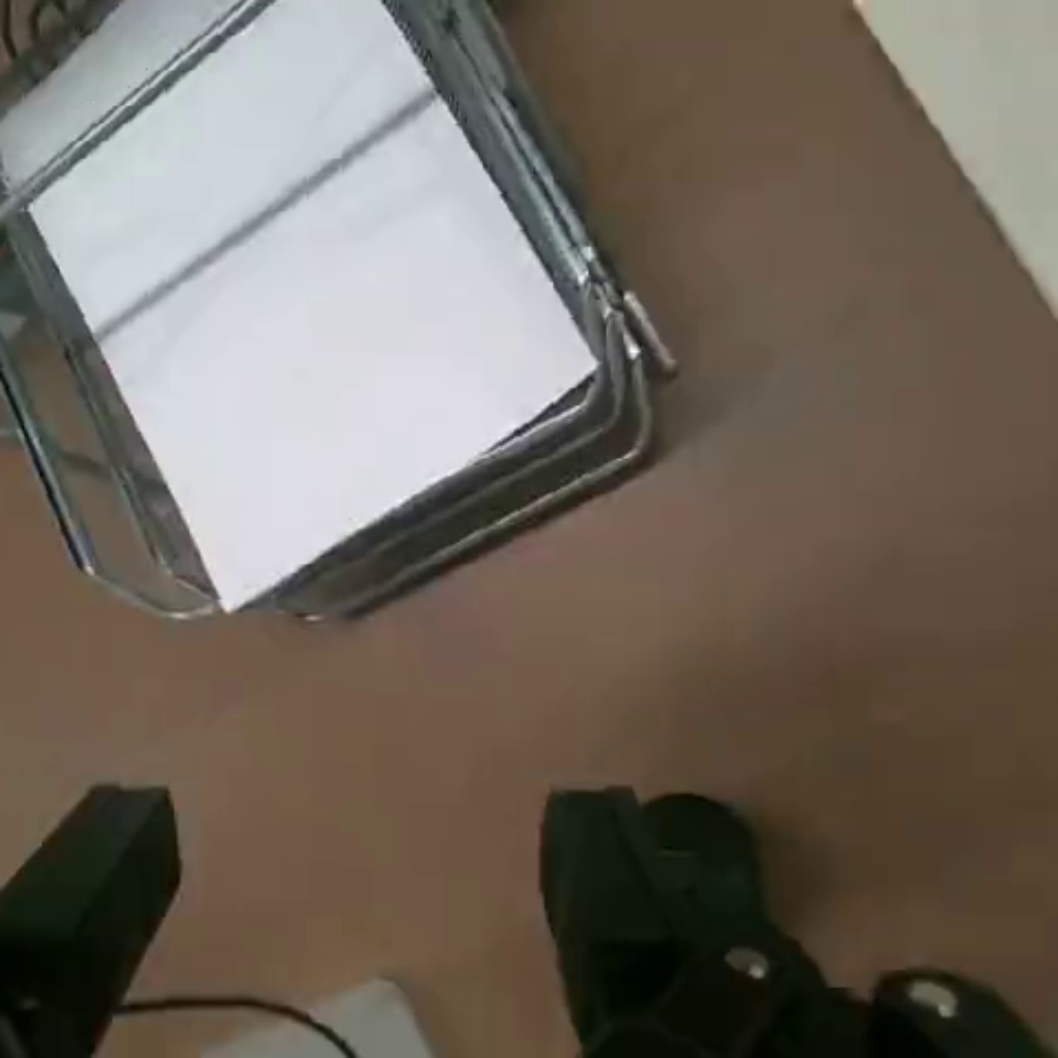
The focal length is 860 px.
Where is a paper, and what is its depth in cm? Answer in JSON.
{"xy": [327, 314], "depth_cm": 39.5}
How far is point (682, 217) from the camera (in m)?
0.49
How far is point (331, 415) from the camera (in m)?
0.40
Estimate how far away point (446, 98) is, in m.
0.37
